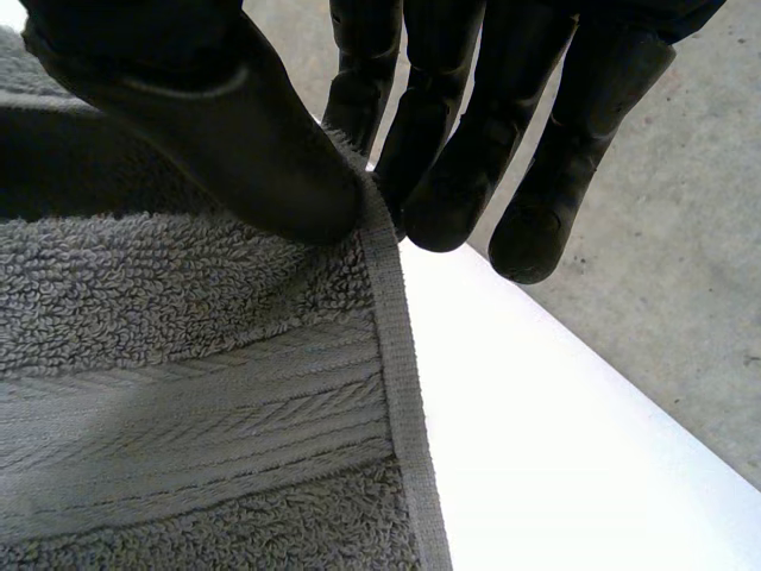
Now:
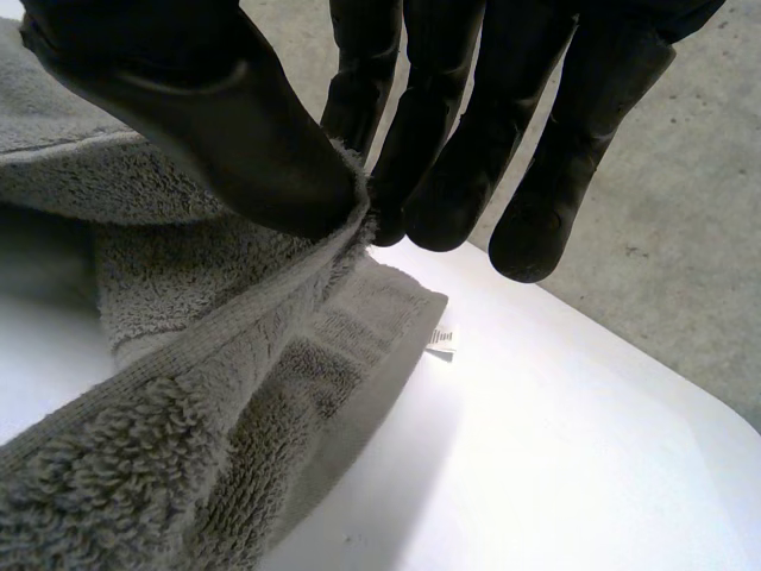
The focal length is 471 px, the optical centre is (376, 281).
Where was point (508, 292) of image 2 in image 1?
[589, 387]
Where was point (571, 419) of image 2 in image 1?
out of view
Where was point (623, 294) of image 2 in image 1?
[732, 408]
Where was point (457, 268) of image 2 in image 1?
[532, 352]
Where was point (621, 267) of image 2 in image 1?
[734, 376]
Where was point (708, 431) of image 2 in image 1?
out of view
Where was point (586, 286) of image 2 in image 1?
[685, 389]
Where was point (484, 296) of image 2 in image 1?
[561, 395]
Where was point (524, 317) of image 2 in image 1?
[607, 427]
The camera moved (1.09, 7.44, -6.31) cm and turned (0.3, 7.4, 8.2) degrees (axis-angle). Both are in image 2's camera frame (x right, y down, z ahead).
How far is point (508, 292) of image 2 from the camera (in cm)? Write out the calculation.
In image 1: (589, 387)
Lens distortion: small
Without the rotation = (589, 387) rotated by (-0.3, -7.4, -8.2) degrees = (532, 359)
Parallax in y = 359 - 292 = 67 px
Pixels from centre = 359 - 281 = 78 px
Depth = (focal length * move down - pixels from centre * move ahead) / parallax = (471 * 7.44 - 78 * (-6.31)) / 67 = (3504.24 - (-492.18)) / 67 = 3996.42 / 67 = 59.6 cm
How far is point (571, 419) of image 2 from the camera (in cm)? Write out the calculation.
In image 1: out of view, so can't triangulate
Estimated depth ≈ 40.0 cm
